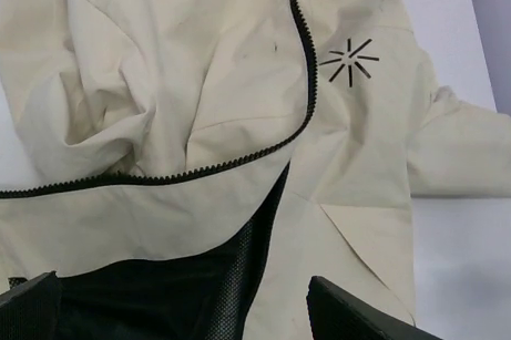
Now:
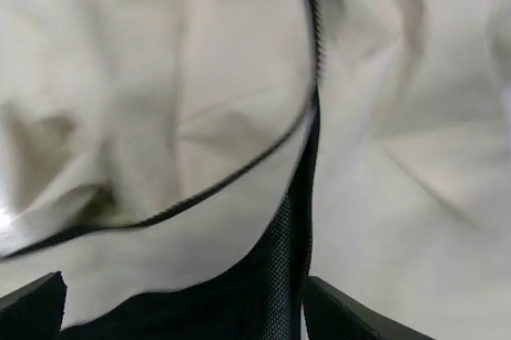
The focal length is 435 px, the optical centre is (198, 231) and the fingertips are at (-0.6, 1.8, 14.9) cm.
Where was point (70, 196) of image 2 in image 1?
[113, 146]
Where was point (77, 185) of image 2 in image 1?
[125, 136]
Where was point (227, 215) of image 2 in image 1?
[228, 193]
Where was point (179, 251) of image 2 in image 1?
[181, 217]
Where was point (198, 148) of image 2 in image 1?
[205, 152]
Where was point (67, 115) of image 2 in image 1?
[121, 92]
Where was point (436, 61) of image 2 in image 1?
[370, 153]
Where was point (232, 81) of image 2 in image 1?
[242, 108]
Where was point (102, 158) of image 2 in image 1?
[145, 126]
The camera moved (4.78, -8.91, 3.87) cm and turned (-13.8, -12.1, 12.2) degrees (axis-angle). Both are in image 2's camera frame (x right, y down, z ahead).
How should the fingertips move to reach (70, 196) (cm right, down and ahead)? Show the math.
Same point in image 1: (113, 146)
Lens distortion: small
With the camera's turn undone = (113, 146) rotated by (13.8, 12.1, -12.2) degrees = (174, 45)
Shift in y = 45 - 196 = -151 px
Pixels from centre = 45 - 231 = -186 px
Depth = (focal length · move down - pixels from centre · move ahead) / shift = (435 · (-8.91) - (-186) · 3.87) / (-151) = (-3875.85 - (-719.82)) / (-151) = -3156.03 / (-151) = 20.9 cm
Right of the camera = (x - centre x) · depth / focal length = (70 - 198) · 20.9 / 435 = -6.1 cm
Down from the camera = (y - centre y) · depth / focal length = (196 - 231) · 20.9 / 435 = -1.7 cm
From the fingertips = (right, down, depth) - fingertips = (-6.1, -1.7, 20.9) - (-0.6, 1.8, 14.9) = (-5.5, -3.5, 6.0) cm
Between the fingers? no
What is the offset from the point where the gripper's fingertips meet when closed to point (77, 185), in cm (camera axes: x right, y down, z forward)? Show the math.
Same point in image 1: (125, 136)
Lens distortion: small
With the camera's turn undone = (125, 136) rotated by (13.8, 12.1, -12.2) degrees = (184, 31)
Shift in y = 31 - 185 = -154 px
Pixels from centre = 31 - 231 = -200 px
Depth = (focal length · move down - pixels from centre · move ahead) / shift = (435 · (-8.91) - (-200) · 3.87) / (-154) = (-3875.85 - (-774)) / (-154) = -3101.85 / (-154) = 20.1 cm
Right of the camera = (x - centre x) · depth / focal length = (77 - 198) · 20.1 / 435 = -5.6 cm
Down from the camera = (y - centre y) · depth / focal length = (185 - 231) · 20.1 / 435 = -2.1 cm
From the fingertips = (right, down, depth) - fingertips = (-5.6, -2.1, 20.1) - (-0.6, 1.8, 14.9) = (-5.0, -3.9, 5.2) cm
Between the fingers? no
